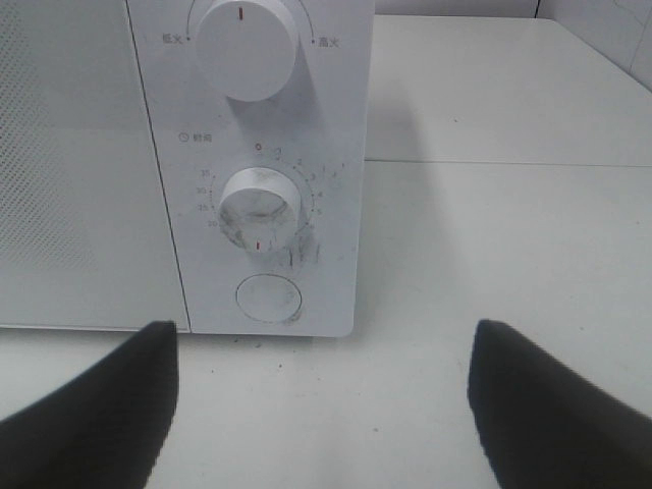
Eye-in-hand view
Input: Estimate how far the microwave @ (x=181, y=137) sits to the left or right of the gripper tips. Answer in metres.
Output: From here, 0.061 metres to the left.
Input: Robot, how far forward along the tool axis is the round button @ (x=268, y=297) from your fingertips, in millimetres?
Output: It's 144 millimetres.
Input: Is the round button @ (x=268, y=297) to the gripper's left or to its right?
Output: I'd say left.
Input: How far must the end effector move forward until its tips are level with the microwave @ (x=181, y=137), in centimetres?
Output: Estimated 12.4 centimetres.
